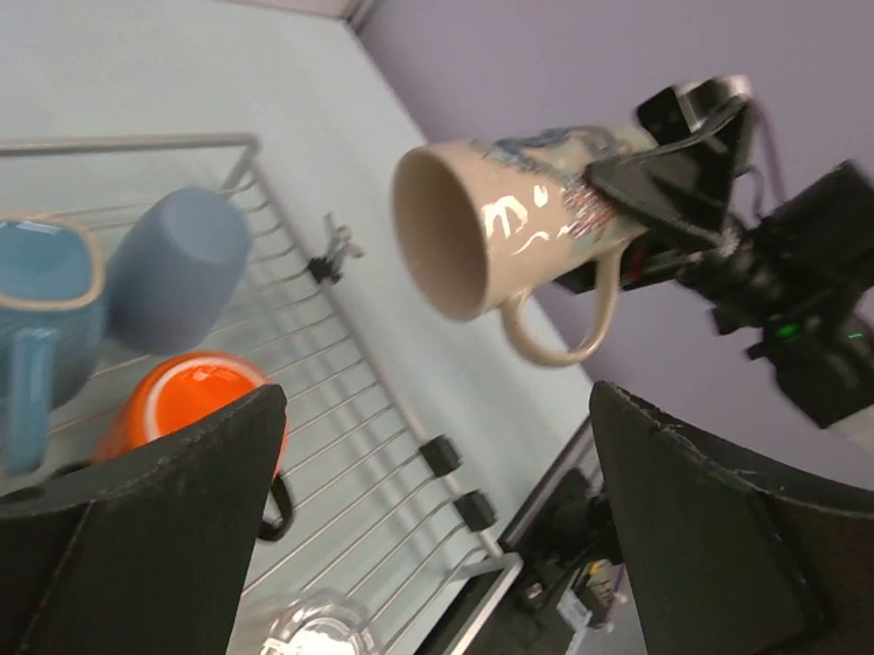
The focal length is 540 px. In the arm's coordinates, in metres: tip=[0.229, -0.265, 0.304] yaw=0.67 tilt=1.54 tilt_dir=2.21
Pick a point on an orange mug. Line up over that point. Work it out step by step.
Orange mug: pixel (193, 385)
Where the gripper would land: (145, 581)
Gap right in the picture ≈ -0.030 m, ignoring height (the point only appears right of the landing spot because of the viewpoint)
Gap up in the picture ≈ 0.073 m
Picture right, in the arm's axes = (cos(yaw), sin(yaw)) = (cos(0.67), sin(0.67)) = (0.784, 0.621)
Picture up, in the arm's axes = (-sin(yaw), cos(yaw)) = (-0.621, 0.784)
Move = gap right × picture right + gap up × picture up = -0.030 × (0.784, 0.621) + 0.073 × (-0.621, 0.784) = (-0.069, 0.039) m
Target = tip + move = (0.229, -0.265) + (-0.069, 0.039) = (0.160, -0.226) m
Distance to move = √((-0.069)² + 0.039²) = 0.079 m
Lined up before the move (within 0.02 m)? 0.079 ≥ 0.02, so no
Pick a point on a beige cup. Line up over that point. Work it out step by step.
Beige cup: pixel (499, 217)
Where the gripper would land: (145, 581)
Gap right in the picture ≈ 0.038 m
Gap up in the picture ≈ 0.104 m
Picture right, in the arm's axes = (cos(yaw), sin(yaw)) = (cos(0.67), sin(0.67)) = (0.784, 0.621)
Picture up, in the arm's axes = (-sin(yaw), cos(yaw)) = (-0.621, 0.784)
Move = gap right × picture right + gap up × picture up = 0.038 × (0.784, 0.621) + 0.104 × (-0.621, 0.784) = (-0.035, 0.105) m
Target = tip + move = (0.229, -0.265) + (-0.035, 0.105) = (0.194, -0.160) m
Distance to move = √((-0.035)² + 0.105²) = 0.111 m
Lined up before the move (within 0.02 m)? 0.111 ≥ 0.02, so no
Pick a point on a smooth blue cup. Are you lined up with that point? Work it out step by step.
Smooth blue cup: pixel (174, 272)
Where the gripper would land: (145, 581)
Gap right in the picture ≈ -0.060 m, ignoring height (the point only appears right of the landing spot because of the viewpoint)
Gap up in the picture ≈ 0.133 m
Picture right, in the arm's axes = (cos(yaw), sin(yaw)) = (cos(0.67), sin(0.67)) = (0.784, 0.621)
Picture up, in the arm's axes = (-sin(yaw), cos(yaw)) = (-0.621, 0.784)
Move = gap right × picture right + gap up × picture up = -0.060 × (0.784, 0.621) + 0.133 × (-0.621, 0.784) = (-0.130, 0.067) m
Target = tip + move = (0.229, -0.265) + (-0.130, 0.067) = (0.099, -0.198) m
Distance to move = √((-0.130)² + 0.067²) = 0.146 m
Lined up (within 0.02 m)? 0.146 ≥ 0.02, so no
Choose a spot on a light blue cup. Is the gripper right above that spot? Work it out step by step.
Light blue cup: pixel (52, 276)
Where the gripper would land: (145, 581)
Gap right in the picture ≈ -0.107 m
Gap up in the picture ≈ 0.091 m
Picture right, in the arm's axes = (cos(yaw), sin(yaw)) = (cos(0.67), sin(0.67)) = (0.784, 0.621)
Picture up, in the arm's axes = (-sin(yaw), cos(yaw)) = (-0.621, 0.784)
Move = gap right × picture right + gap up × picture up = -0.107 × (0.784, 0.621) + 0.091 × (-0.621, 0.784) = (-0.140, 0.005) m
Target = tip + move = (0.229, -0.265) + (-0.140, 0.005) = (0.089, -0.260) m
Distance to move = √((-0.140)² + 0.005²) = 0.140 m
Lined up (within 0.02 m)? 0.140 ≥ 0.02, so no
